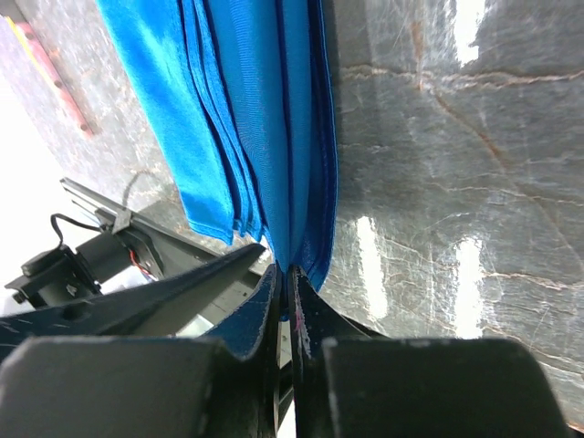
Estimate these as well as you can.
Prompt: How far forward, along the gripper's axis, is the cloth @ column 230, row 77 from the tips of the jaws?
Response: 71 mm

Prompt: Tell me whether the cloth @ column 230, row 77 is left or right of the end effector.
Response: left

